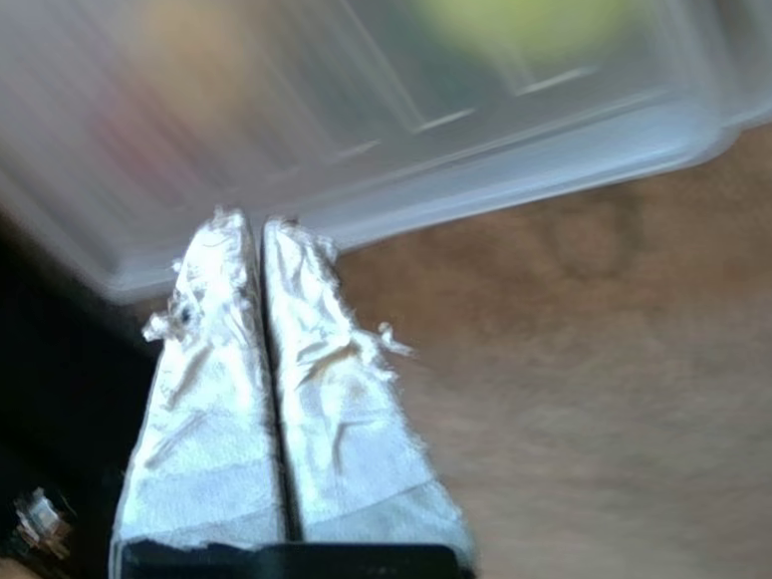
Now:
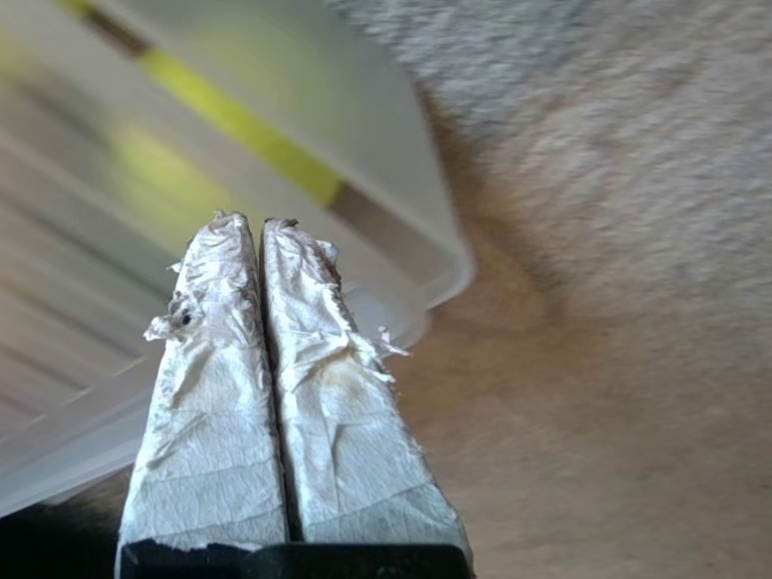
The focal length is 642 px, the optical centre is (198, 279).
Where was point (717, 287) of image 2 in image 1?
out of view
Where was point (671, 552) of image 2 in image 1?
[740, 527]
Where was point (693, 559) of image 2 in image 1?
[760, 540]
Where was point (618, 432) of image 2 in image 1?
[753, 382]
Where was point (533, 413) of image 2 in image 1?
[673, 340]
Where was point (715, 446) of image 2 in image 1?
out of view
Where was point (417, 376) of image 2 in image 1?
[573, 271]
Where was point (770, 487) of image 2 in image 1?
out of view
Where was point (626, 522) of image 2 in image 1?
[708, 483]
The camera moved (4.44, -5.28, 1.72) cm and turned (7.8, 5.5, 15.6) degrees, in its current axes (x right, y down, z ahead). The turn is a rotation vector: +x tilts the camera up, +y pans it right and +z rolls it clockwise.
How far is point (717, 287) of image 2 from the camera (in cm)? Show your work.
Same point in image 1: out of view, so can't triangulate
Estimated depth ≈ 23.6 cm
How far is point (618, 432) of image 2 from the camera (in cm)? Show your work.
Same point in image 1: (753, 382)
Lens distortion: too large to triangulate
Estimated depth ≈ 31.3 cm
